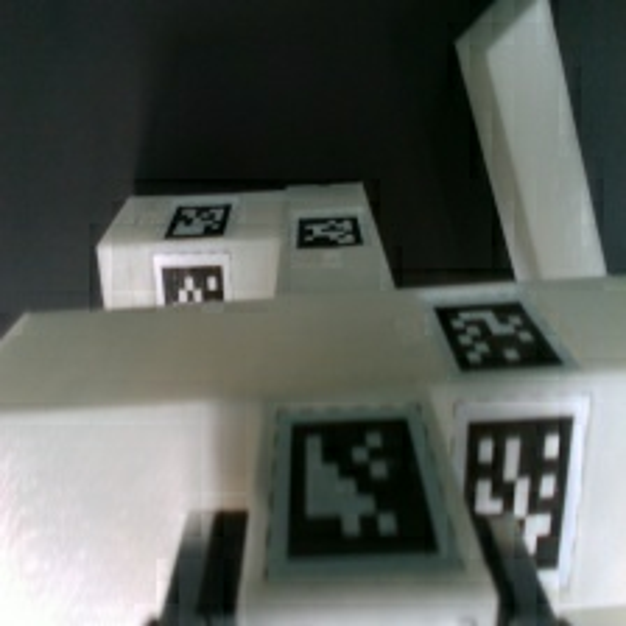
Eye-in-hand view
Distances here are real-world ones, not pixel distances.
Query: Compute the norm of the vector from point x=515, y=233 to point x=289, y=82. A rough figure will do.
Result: They're about 9 centimeters apart.
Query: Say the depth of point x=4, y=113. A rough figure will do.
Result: 16 centimeters or so.
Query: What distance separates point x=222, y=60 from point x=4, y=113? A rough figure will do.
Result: Approximately 8 centimeters.
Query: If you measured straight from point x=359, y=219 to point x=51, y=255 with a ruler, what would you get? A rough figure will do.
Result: About 12 centimeters apart.
